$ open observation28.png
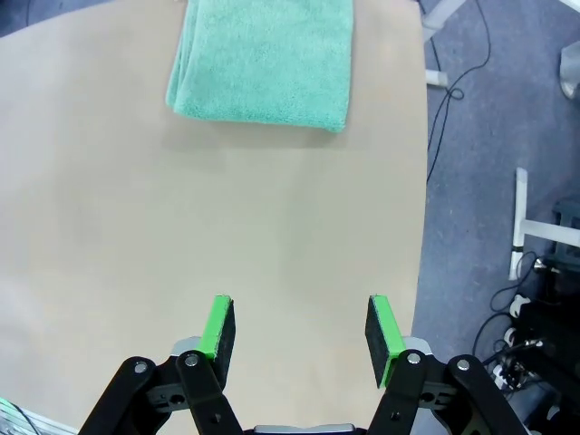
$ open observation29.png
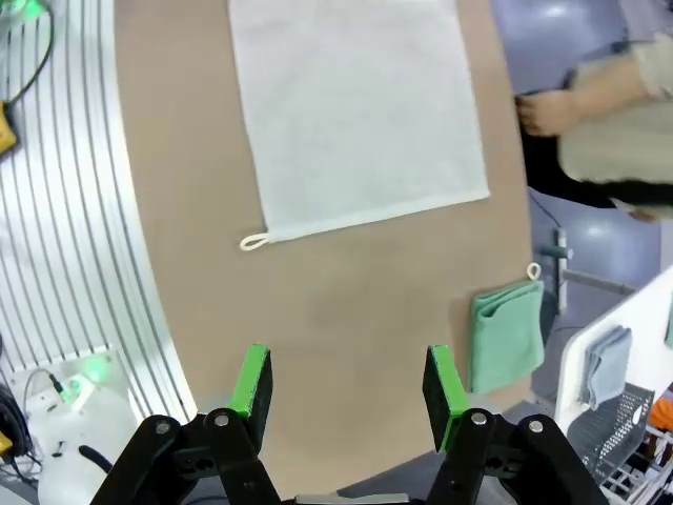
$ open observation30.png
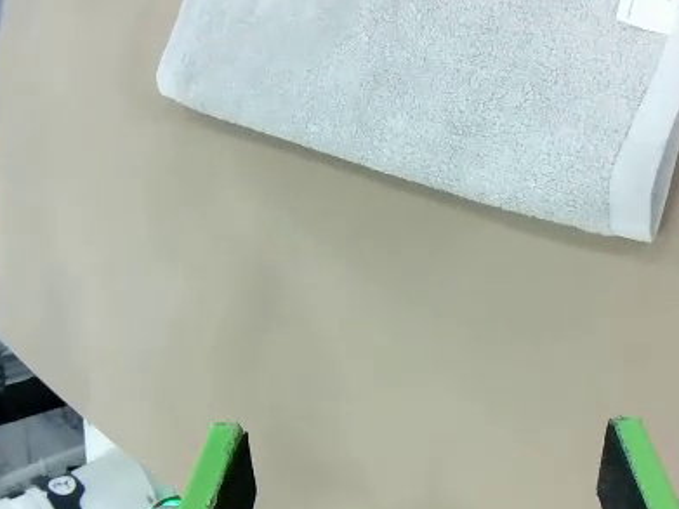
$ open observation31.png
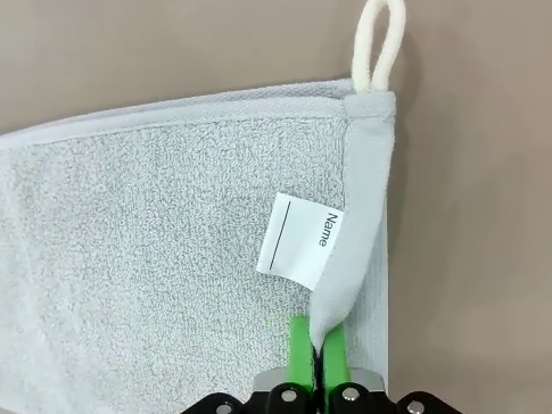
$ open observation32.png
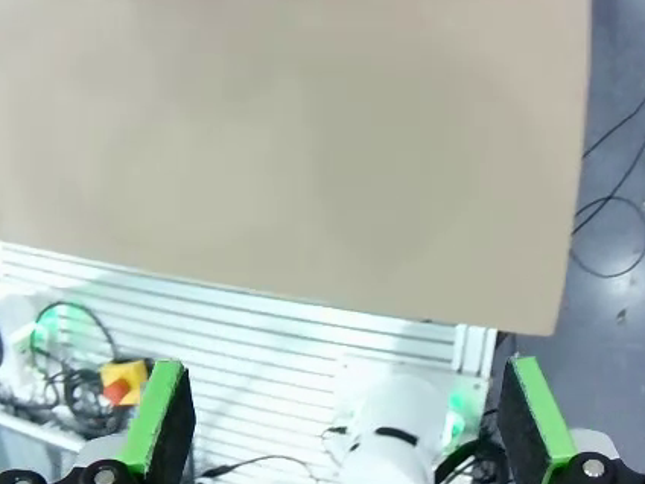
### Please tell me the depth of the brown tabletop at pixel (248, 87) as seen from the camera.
Approximately 711 mm.

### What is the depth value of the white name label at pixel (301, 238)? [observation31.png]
The camera is 150 mm from the white name label at pixel (301, 238).

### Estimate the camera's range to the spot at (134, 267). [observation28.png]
Roughly 331 mm from the viewpoint.

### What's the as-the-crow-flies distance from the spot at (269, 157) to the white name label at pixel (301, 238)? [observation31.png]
About 32 mm.

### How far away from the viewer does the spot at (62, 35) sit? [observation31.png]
Maybe 167 mm.

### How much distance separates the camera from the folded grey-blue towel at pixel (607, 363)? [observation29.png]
That's 732 mm.

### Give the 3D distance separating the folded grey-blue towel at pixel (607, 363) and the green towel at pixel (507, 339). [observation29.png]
Best guess: 390 mm.

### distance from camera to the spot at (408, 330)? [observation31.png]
Roughly 156 mm.

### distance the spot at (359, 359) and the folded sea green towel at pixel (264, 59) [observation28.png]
I'd say 334 mm.

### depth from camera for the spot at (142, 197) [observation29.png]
The camera is 404 mm from the spot at (142, 197).

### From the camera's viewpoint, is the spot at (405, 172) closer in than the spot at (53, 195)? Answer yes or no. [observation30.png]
Yes

